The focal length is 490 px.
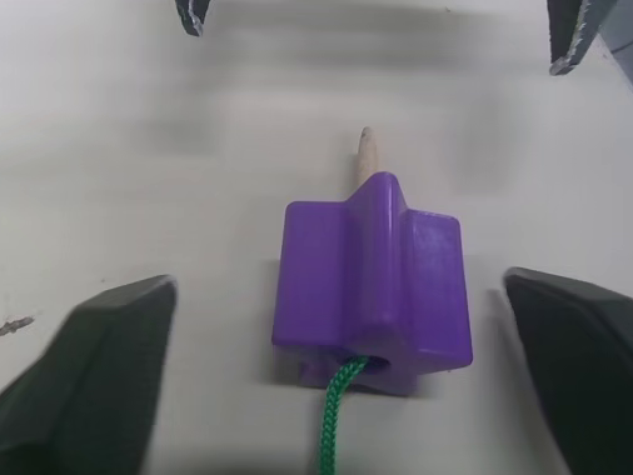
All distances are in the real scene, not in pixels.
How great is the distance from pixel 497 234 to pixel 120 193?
8.7 cm

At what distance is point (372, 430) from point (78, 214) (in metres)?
0.079

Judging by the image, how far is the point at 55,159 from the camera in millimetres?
120

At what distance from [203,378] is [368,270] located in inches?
1.51

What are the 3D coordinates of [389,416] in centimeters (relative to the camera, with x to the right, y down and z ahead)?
(1.3, 3.2, 8.8)

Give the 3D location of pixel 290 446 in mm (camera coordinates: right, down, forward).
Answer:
(-4, 36, 84)

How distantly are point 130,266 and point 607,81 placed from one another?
14.2 cm

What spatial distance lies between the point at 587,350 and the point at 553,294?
0.013m

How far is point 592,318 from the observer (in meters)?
0.072

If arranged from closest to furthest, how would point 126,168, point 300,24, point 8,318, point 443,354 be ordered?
point 443,354 < point 8,318 < point 126,168 < point 300,24

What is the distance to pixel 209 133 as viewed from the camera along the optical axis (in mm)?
128

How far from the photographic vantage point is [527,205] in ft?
0.382

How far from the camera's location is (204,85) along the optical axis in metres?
0.139

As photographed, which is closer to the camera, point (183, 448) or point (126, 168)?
point (183, 448)

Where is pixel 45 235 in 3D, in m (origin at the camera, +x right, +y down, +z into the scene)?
(-0.060, 0.000, 0.106)

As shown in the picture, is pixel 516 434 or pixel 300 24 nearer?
pixel 516 434

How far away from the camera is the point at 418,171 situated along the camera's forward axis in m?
0.122

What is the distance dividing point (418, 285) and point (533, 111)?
3.28 inches

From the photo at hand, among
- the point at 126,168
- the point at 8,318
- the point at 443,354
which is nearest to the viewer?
the point at 443,354

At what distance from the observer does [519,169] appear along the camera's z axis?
0.404ft

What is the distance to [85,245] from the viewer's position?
4.14 inches

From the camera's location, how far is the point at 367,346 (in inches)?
2.93

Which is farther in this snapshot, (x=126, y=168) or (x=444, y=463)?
(x=126, y=168)
